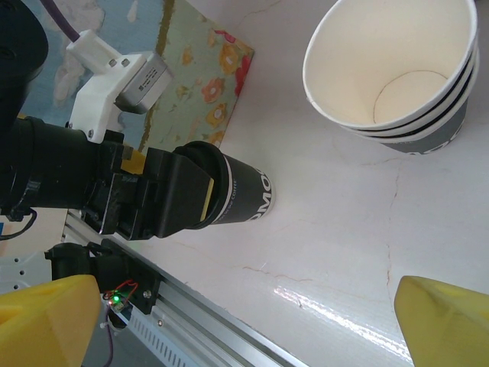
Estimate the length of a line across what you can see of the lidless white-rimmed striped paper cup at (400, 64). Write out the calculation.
True size: about 8.5 cm
Endpoints: (303, 64), (465, 64)
Size in the image = 465 - 303 = 162 px
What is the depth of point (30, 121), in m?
0.182
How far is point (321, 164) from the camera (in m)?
0.333
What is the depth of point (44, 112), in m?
0.269
